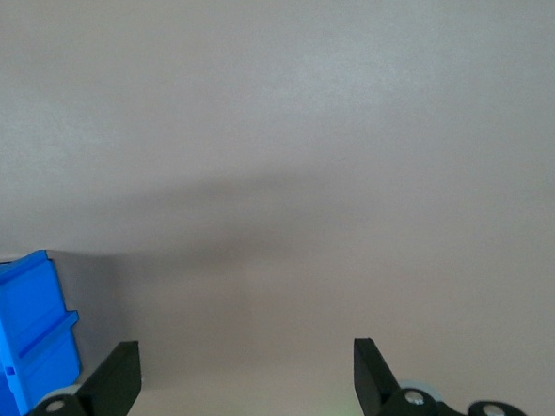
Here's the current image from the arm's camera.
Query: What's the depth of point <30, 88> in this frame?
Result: roughly 54.5 centimeters
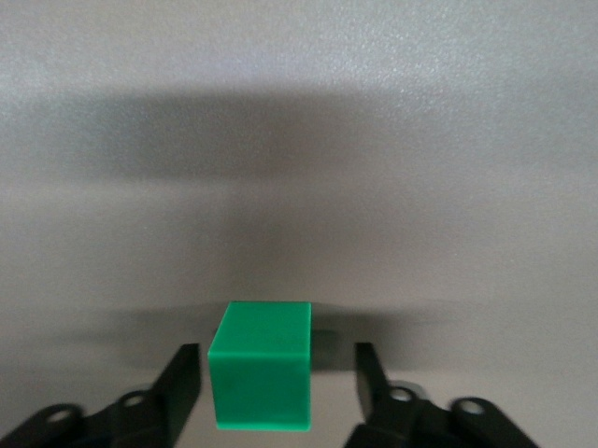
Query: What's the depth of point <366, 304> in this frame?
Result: roughly 15.7 centimeters
